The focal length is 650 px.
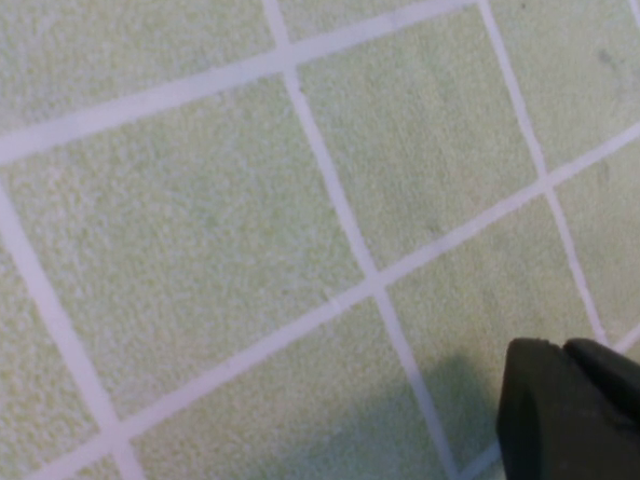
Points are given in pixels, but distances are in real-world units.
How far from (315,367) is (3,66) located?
61 mm

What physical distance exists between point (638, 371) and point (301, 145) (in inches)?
2.41

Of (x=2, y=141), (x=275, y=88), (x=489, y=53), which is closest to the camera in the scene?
(x=2, y=141)

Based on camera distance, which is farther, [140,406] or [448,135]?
[448,135]

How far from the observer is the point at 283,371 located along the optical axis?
100 mm

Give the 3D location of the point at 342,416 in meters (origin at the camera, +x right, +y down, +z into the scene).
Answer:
(0.004, 0.028, 0.104)

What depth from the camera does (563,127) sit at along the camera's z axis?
0.449 feet

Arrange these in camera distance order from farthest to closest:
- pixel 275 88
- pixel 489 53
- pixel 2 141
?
pixel 489 53 → pixel 275 88 → pixel 2 141

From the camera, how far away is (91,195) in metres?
0.088

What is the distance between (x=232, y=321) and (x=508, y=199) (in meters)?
0.062

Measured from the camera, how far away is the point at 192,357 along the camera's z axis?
3.65 inches

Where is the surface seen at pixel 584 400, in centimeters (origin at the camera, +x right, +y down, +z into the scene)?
(3.7, 2.3, 9.3)

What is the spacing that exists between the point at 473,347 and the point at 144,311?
0.200ft

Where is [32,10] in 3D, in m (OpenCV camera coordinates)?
(-0.038, -0.031, 0.087)

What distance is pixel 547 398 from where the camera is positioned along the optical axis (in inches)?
3.69

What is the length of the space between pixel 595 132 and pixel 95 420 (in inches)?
4.52

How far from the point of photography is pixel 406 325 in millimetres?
112

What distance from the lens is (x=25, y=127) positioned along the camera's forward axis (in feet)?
0.278

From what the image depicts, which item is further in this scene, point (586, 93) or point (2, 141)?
point (586, 93)

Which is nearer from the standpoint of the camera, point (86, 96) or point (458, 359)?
point (86, 96)

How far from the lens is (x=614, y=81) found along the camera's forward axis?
0.147 meters

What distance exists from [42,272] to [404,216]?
0.059 metres

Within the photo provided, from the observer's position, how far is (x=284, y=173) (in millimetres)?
103
